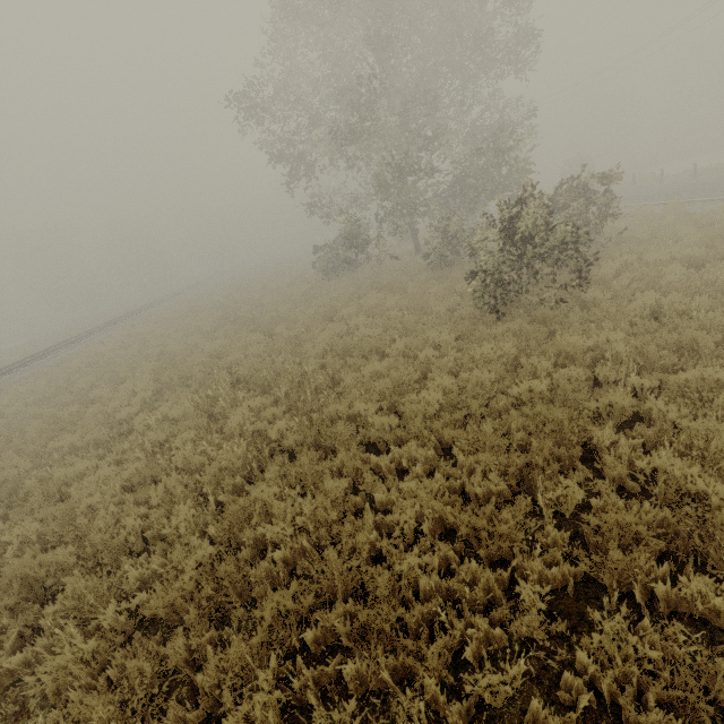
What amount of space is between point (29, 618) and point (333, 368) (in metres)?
6.68

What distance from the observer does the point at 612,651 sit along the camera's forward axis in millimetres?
2855

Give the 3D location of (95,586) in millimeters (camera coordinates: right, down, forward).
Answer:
(-3274, 2760, 4449)

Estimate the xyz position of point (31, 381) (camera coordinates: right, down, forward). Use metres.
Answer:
(-16.64, 1.00, 18.20)

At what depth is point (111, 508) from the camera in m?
5.84

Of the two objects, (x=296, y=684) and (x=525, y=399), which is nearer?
(x=296, y=684)

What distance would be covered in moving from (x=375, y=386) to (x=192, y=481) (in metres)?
3.90

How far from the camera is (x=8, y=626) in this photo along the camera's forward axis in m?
4.60

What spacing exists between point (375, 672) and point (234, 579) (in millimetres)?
1905

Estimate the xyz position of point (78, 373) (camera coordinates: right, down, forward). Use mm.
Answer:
(-12397, 520, 15836)

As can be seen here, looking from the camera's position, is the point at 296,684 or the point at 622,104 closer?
the point at 296,684

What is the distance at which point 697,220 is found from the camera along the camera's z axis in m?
13.5

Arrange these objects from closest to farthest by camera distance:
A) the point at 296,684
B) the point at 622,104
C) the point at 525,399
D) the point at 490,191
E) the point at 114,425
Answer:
the point at 296,684 < the point at 525,399 < the point at 114,425 < the point at 490,191 < the point at 622,104

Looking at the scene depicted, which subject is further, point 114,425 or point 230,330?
point 230,330

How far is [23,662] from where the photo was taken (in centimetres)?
416

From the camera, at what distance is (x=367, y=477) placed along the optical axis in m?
5.41

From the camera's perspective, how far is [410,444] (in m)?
5.89

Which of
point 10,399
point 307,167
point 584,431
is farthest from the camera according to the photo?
point 307,167

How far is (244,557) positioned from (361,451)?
2.45 m

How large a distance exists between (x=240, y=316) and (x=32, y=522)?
46.0 feet
